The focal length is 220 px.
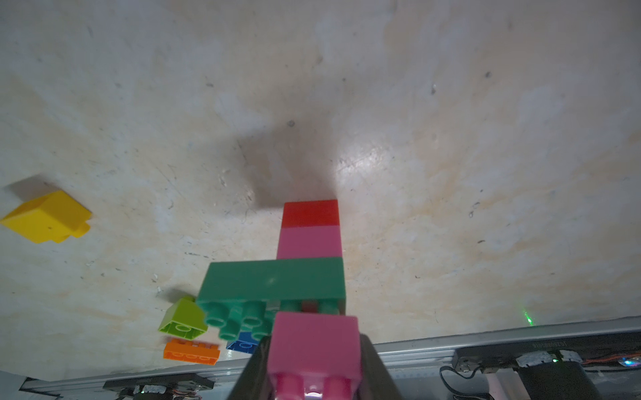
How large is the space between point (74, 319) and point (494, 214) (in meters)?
0.387

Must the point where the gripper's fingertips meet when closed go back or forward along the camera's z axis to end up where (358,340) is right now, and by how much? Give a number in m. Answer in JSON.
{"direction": "back", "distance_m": 0.022}

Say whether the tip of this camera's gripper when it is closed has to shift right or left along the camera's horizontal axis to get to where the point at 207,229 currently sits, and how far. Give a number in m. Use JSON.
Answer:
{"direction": "left", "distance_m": 0.073}

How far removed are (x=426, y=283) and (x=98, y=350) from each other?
1.299 feet

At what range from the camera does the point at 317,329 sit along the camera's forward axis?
0.245 feet

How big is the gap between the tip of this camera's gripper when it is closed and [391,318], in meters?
0.153

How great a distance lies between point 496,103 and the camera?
9.8 centimetres

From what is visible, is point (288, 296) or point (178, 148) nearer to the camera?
point (288, 296)

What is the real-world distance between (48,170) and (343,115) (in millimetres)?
162

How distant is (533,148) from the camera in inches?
4.33

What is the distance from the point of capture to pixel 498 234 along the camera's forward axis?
147mm

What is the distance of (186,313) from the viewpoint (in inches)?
7.99

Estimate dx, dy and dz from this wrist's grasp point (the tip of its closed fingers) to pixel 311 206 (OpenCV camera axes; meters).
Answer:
(-0.003, -0.054, 0.033)

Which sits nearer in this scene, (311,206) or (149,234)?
(311,206)

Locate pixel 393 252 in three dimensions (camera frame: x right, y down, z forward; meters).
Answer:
(0.055, 0.027, 0.160)

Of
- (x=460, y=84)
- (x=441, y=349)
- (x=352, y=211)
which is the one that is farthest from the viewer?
(x=441, y=349)

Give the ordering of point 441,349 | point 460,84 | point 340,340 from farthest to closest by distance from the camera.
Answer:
point 441,349 > point 460,84 > point 340,340

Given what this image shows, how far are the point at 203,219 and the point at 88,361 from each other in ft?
1.156

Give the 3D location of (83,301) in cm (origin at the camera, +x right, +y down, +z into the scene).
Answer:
(-21.8, 7.7, 21.0)

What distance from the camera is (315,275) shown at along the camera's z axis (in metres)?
0.089

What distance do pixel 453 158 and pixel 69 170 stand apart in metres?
0.205

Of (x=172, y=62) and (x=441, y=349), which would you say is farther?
(x=441, y=349)

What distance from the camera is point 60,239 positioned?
13.7 cm

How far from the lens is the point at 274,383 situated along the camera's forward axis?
0.069 m

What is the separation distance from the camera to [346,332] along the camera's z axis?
0.075m

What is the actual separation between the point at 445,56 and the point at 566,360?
371mm

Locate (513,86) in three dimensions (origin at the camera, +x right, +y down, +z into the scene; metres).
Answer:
(0.082, -0.049, 0.094)
